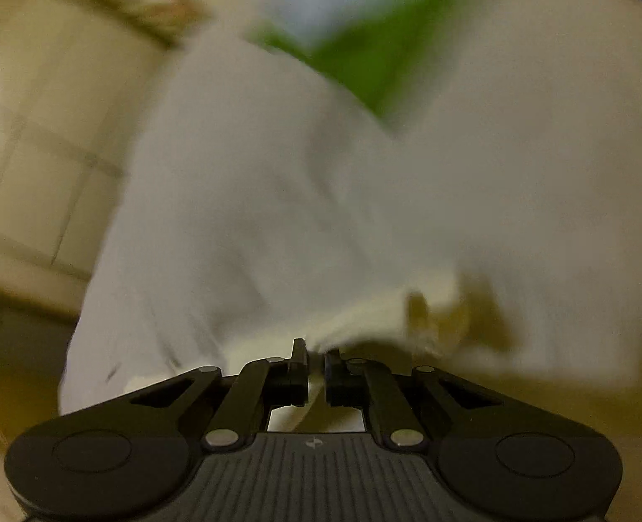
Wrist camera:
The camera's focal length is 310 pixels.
The camera sees the spot at x=536, y=93 at a depth of 5 inches.
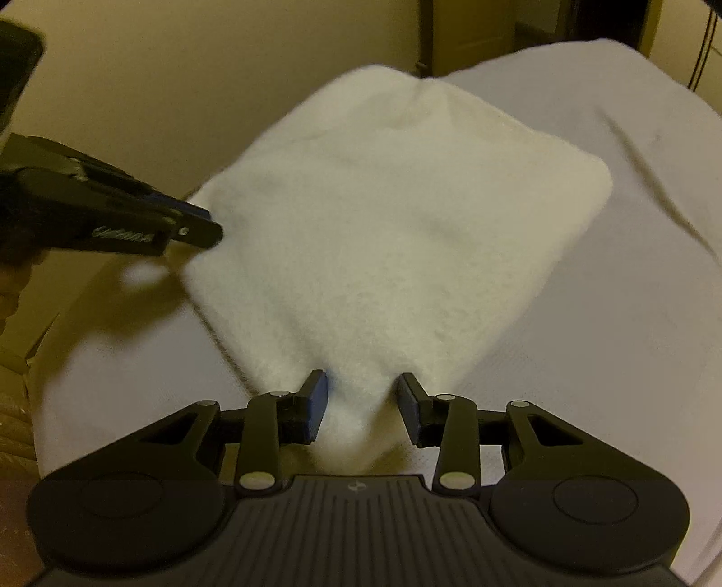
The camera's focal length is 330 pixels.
The camera sees the spot at x=543, y=355 at a depth of 7 inches.
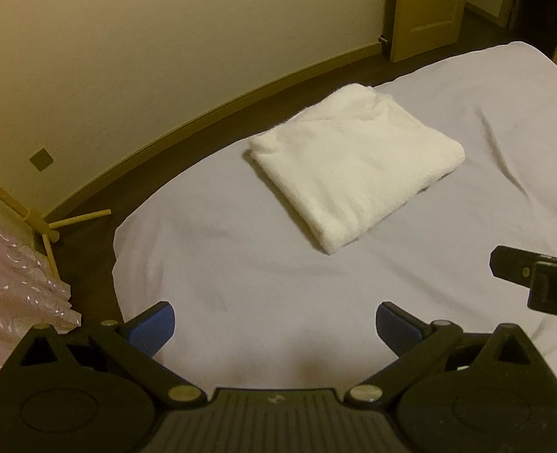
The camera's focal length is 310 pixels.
The camera sees the spot at x=505, y=188 at a depth of 18 inches.
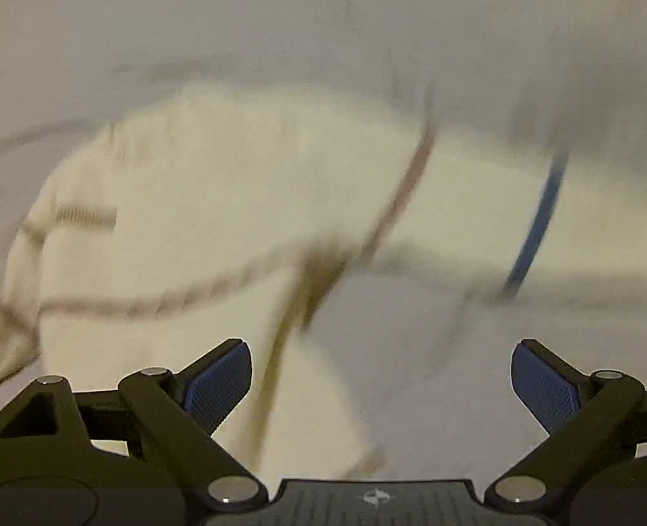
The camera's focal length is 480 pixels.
The camera sees the spot at x=528, y=326 at a depth of 14 inches.
